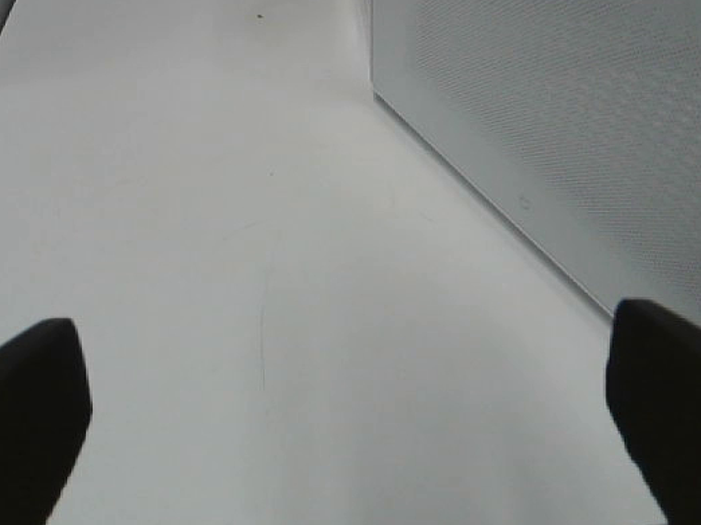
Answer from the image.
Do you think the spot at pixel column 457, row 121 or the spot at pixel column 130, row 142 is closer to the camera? I'd say the spot at pixel column 457, row 121.
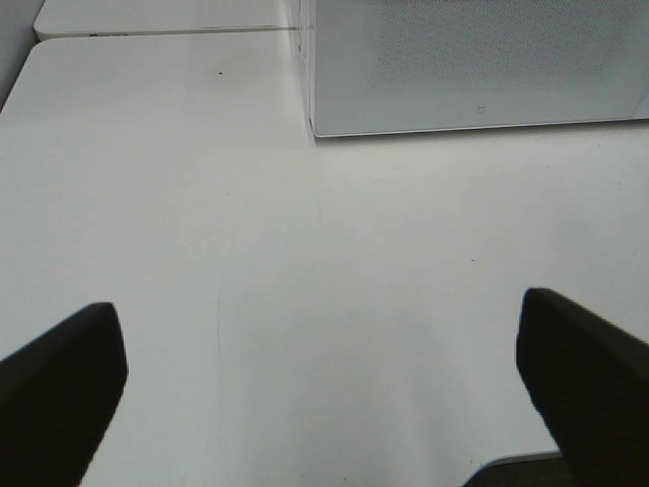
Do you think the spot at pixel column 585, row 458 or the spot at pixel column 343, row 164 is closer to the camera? I'd say the spot at pixel column 585, row 458.
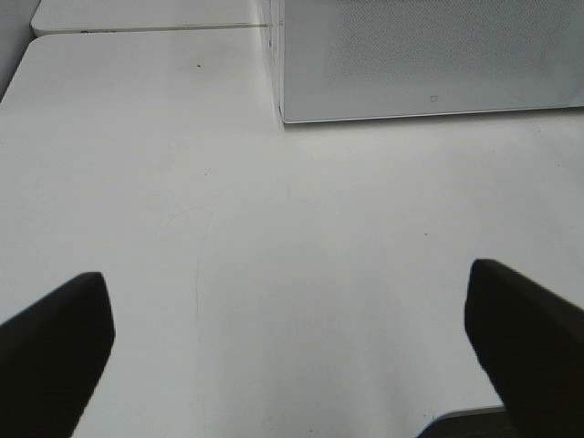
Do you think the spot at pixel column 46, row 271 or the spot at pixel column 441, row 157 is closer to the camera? I'd say the spot at pixel column 46, row 271.
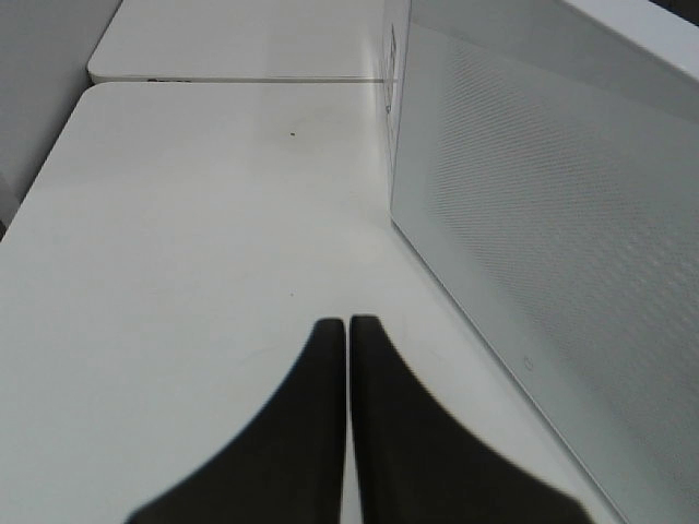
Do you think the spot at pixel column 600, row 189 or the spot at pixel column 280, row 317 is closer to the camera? I'd say the spot at pixel column 600, row 189.
